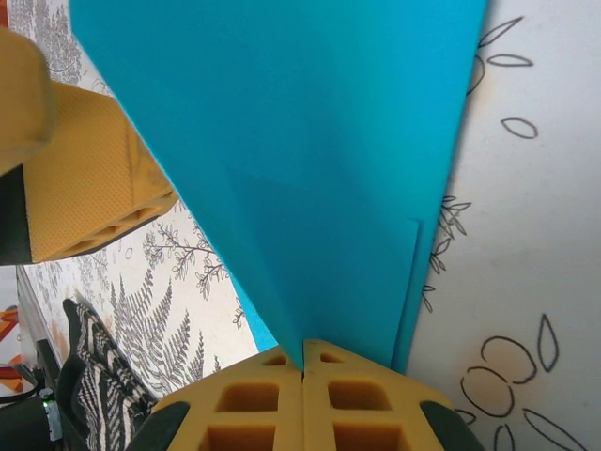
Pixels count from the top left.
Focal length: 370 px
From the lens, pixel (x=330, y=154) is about 8.0 centimeters away.
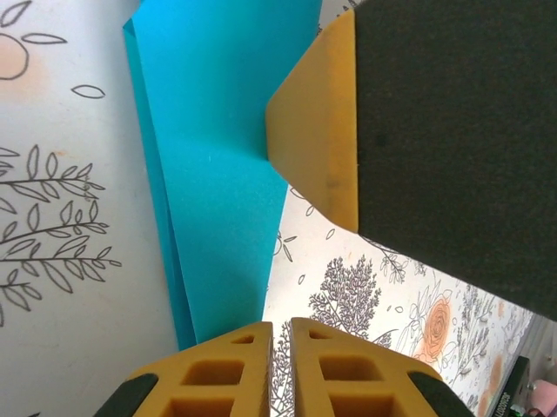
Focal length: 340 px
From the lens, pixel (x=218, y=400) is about 5.8 centimeters away.
